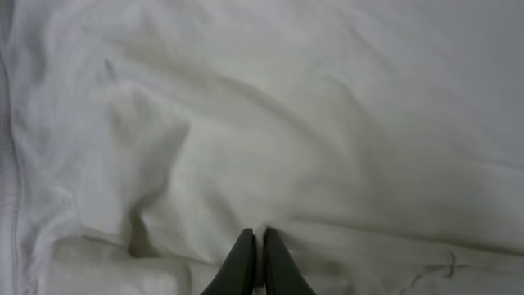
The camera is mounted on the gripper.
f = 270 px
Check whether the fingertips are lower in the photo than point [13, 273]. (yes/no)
No
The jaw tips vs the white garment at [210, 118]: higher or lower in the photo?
Lower
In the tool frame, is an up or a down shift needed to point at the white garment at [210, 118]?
Up
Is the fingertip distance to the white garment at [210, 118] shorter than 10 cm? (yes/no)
Yes
